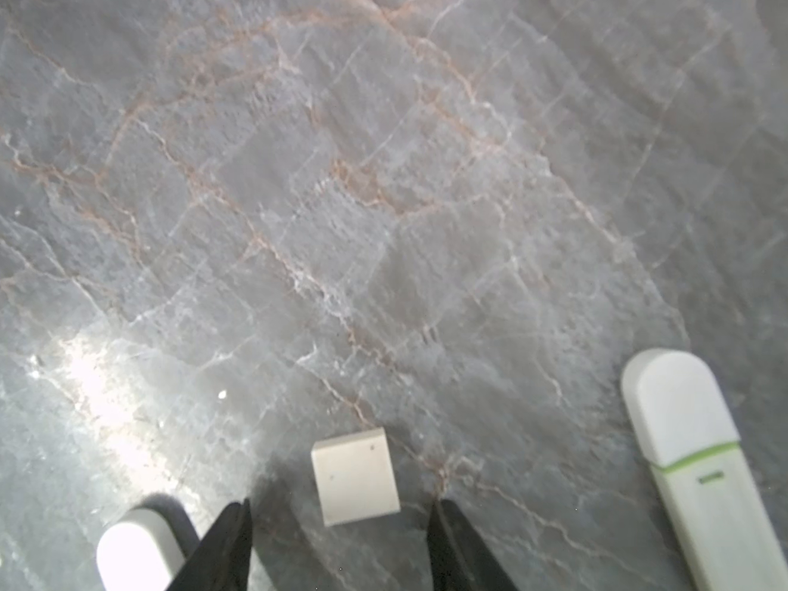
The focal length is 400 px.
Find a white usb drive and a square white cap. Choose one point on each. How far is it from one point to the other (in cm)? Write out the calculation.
White usb drive: pixel (675, 402), depth ≈ 8.7 cm
Square white cap: pixel (348, 459), depth ≈ 9.1 cm
Difference in the image plane ≈ 7.2 cm
Depth difference = 9.1 - 8.7 = 0.4 cm
Straight-line distance = sqrt(difference in the image plane^2 + depth difference^2) = sqrt(7.2^2 + 0.4^2) = 7.2 cm
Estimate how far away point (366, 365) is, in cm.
9.9
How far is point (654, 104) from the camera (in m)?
0.095
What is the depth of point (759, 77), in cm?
9.4
